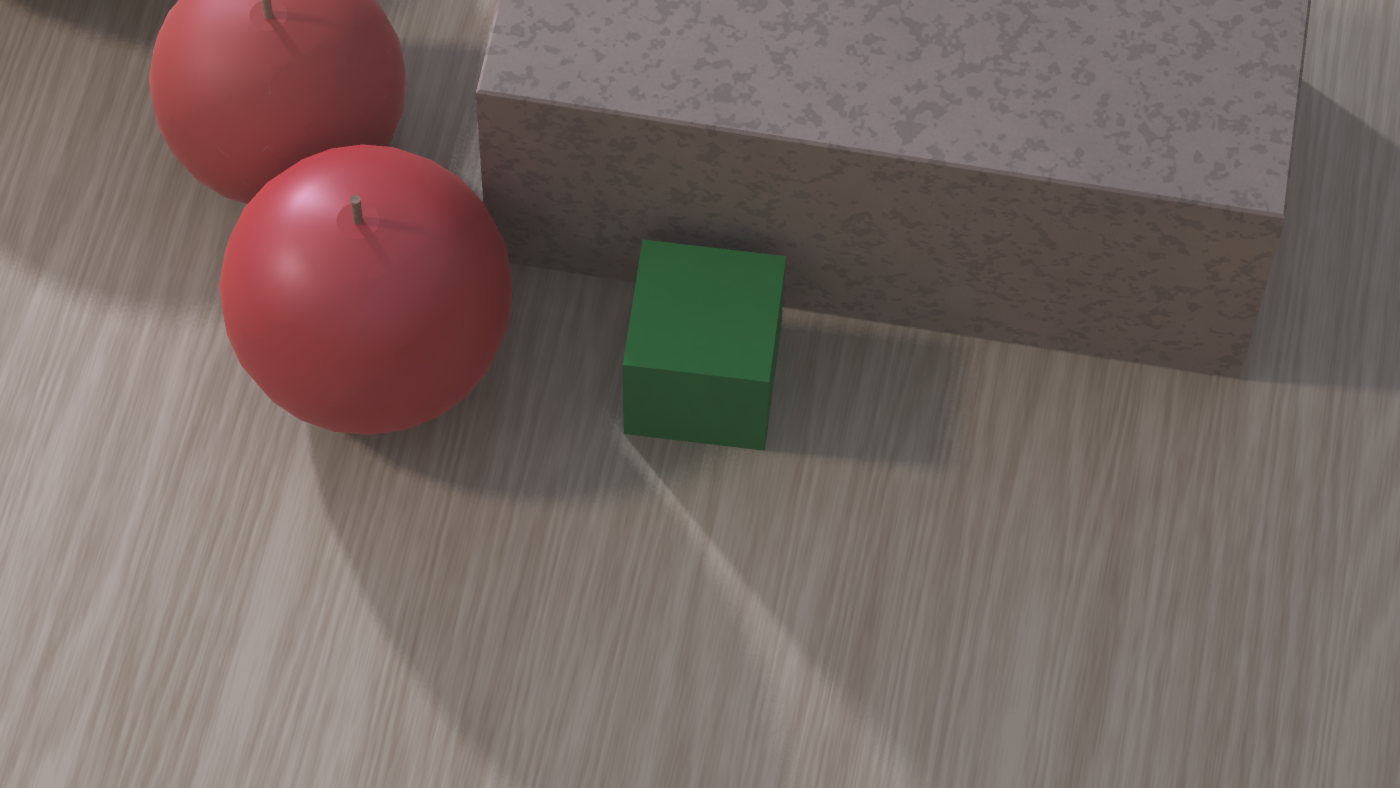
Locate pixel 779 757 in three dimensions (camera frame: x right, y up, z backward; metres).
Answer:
(0.020, -0.092, -0.958)

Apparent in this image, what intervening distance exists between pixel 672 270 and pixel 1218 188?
143mm

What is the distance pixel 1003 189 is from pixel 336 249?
0.168m

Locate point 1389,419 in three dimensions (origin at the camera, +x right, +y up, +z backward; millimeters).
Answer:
(184, -7, -1007)

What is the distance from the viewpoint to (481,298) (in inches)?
37.84

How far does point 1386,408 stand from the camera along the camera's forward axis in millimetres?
1009

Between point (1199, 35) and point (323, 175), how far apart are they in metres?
0.226

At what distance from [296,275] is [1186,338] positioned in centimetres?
23.6

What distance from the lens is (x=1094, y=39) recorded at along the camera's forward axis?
96.3 centimetres

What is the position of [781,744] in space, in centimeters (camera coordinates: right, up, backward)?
(2.1, -8.9, -96.0)

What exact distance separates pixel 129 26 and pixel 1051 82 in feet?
0.891

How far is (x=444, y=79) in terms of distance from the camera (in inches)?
41.53

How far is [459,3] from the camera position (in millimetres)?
1067

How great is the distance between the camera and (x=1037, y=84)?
3.139 ft

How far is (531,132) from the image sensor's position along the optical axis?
3.168 ft

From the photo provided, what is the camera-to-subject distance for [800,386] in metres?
1.010

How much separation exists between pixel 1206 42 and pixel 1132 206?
50 millimetres

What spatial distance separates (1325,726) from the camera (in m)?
0.964
